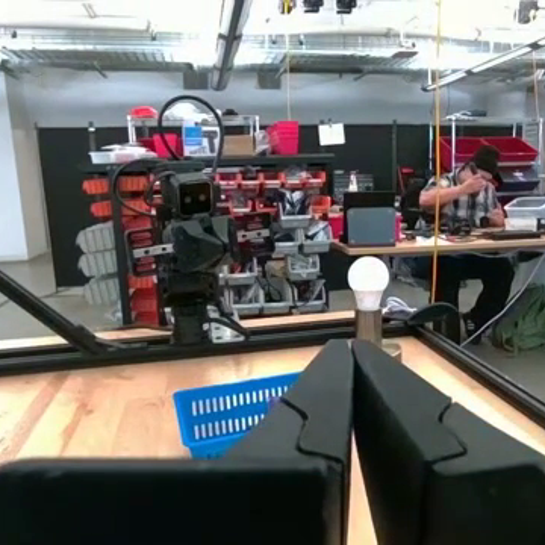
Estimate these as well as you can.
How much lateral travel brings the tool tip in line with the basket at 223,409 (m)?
left 0.093

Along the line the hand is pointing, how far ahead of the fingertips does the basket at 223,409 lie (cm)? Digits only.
33.0

